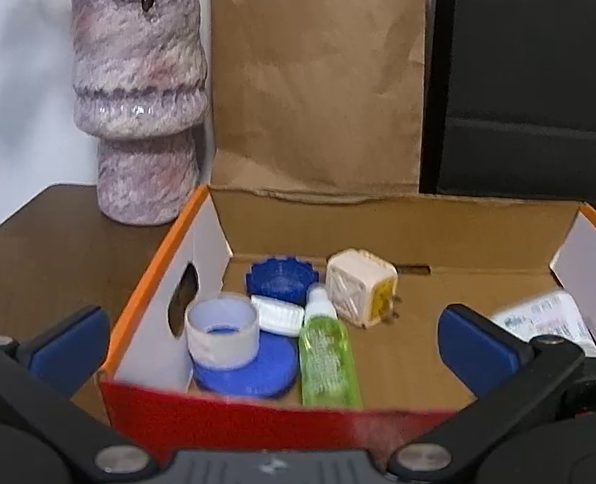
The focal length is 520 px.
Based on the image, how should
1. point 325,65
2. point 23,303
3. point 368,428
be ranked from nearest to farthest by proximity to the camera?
point 368,428 → point 23,303 → point 325,65

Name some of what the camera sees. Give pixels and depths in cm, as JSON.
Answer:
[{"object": "cream plug adapter", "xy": [361, 288], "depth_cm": 35.4}, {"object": "blue cap", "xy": [282, 274], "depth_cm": 39.0}, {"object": "tape roll", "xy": [223, 329], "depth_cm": 29.6}, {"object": "green bottle", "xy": [330, 357], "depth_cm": 29.7}, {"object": "blue lid", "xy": [257, 374], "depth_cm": 30.2}, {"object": "bench", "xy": [23, 274], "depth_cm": 40.8}]

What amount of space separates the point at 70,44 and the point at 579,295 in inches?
23.20

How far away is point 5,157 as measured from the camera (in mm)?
611

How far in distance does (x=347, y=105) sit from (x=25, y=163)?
0.44 metres

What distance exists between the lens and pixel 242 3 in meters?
0.45

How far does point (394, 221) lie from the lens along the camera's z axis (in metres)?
0.42

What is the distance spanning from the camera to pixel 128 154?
46.3cm

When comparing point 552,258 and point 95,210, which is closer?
point 552,258

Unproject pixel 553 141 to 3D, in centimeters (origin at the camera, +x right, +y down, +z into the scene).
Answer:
(22.7, -8.3, 41.0)

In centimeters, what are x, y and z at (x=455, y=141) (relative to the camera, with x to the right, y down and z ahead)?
(13.5, -8.4, 42.0)

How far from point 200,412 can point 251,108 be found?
0.34 meters

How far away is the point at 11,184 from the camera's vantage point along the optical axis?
2.068 feet

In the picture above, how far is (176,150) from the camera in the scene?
48.3 cm

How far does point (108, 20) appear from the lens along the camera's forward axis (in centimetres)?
38.8

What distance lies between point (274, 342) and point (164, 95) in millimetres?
246

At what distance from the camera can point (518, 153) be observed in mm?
419
